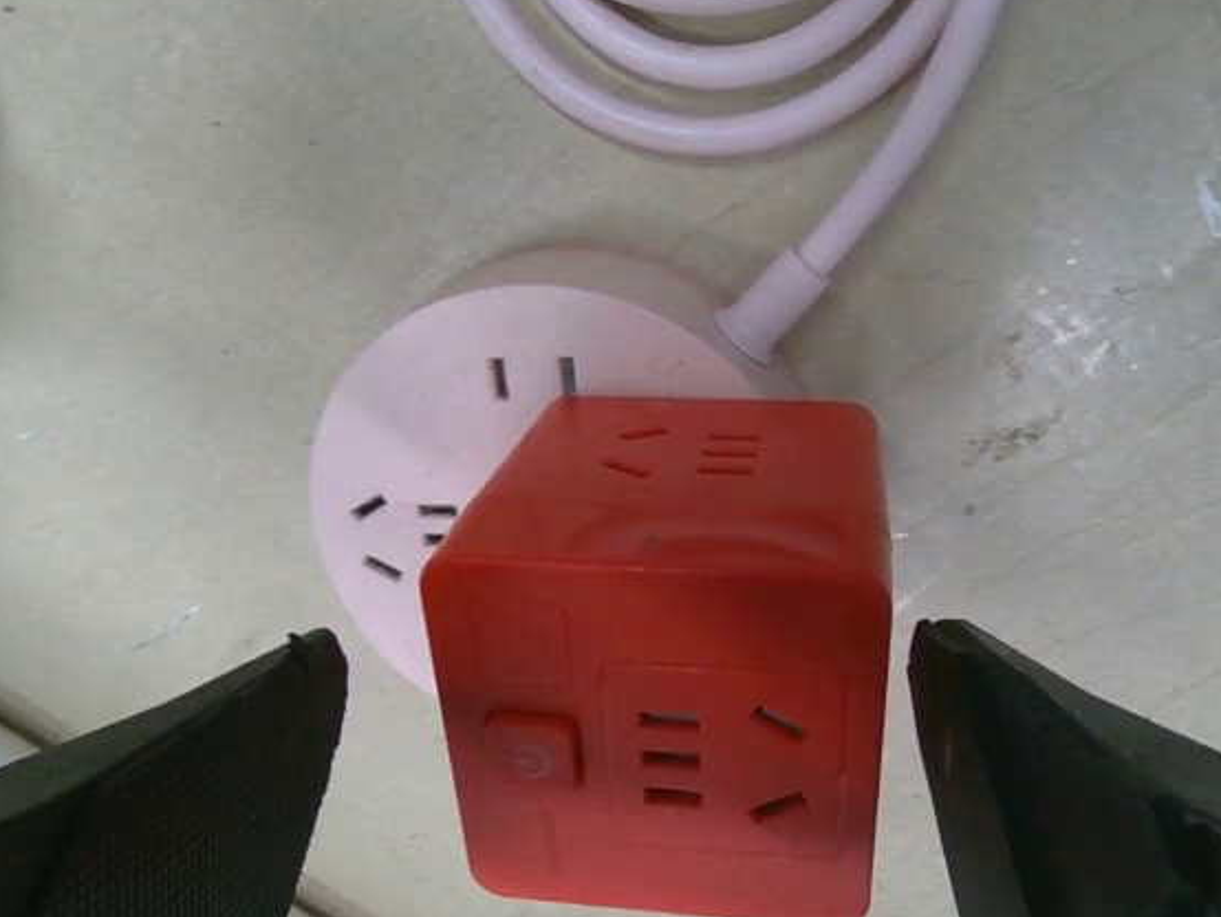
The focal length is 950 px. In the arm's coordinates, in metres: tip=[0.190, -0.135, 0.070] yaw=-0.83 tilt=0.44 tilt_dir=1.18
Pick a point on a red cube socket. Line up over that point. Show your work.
Red cube socket: pixel (655, 589)
Spot straight below the gripper: (642, 644)
Offset right in the image ≈ 0.008 m
Offset up in the image ≈ 0.027 m
Image right, in the arm's axes = (cos(yaw), sin(yaw)) = (cos(-0.83), sin(-0.83)) = (0.675, -0.738)
Image up, in the arm's axes = (-sin(yaw), cos(yaw)) = (0.738, 0.675)
Move = offset right × image right + offset up × image up = 0.008 × (0.675, -0.738) + 0.027 × (0.738, 0.675) = (0.025, 0.012) m
New position = tip + move = (0.190, -0.135) + (0.025, 0.012) = (0.215, -0.123) m
Distance to move = √(0.025² + 0.012²) = 0.028 m
Lined up to begin with (within 0.02 m)? 0.028 ≥ 0.02, so no
